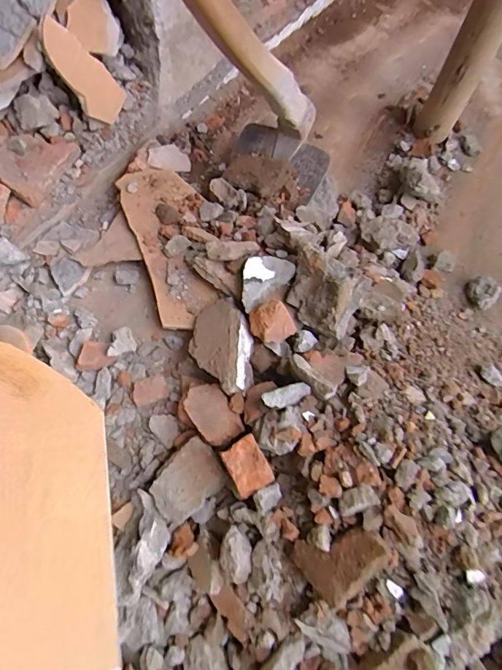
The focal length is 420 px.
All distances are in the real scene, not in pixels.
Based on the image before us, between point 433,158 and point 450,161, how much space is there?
0.113 ft

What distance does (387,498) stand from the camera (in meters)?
0.44

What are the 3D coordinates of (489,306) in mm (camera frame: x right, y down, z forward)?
(369, -45, 650)

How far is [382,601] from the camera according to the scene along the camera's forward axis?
428 mm

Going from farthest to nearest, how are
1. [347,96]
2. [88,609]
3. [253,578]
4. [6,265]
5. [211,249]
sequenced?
[347,96] → [6,265] → [211,249] → [253,578] → [88,609]

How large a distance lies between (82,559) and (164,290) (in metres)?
0.38

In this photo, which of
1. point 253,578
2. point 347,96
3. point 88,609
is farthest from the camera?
point 347,96

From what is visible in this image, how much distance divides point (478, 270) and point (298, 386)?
0.41 metres

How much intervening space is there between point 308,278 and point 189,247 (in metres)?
0.20

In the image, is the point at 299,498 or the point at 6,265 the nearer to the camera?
the point at 299,498

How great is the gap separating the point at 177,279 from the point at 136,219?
133 mm

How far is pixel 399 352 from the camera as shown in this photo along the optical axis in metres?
0.57

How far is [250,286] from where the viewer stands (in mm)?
572

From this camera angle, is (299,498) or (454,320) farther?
(454,320)

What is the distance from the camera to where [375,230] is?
2.157 ft

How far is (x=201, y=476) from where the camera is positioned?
0.51 m

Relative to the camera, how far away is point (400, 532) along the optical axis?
1.356 ft

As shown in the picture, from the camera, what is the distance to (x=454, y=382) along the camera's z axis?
53.8 centimetres

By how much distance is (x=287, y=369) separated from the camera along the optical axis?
554 millimetres

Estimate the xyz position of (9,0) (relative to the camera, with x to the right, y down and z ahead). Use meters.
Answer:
(-0.351, -0.488, 0.611)

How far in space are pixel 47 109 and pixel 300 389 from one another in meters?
0.60

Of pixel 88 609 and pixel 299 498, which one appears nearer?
pixel 88 609

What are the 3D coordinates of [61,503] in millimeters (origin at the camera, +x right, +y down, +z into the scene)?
(-180, 160, 400)
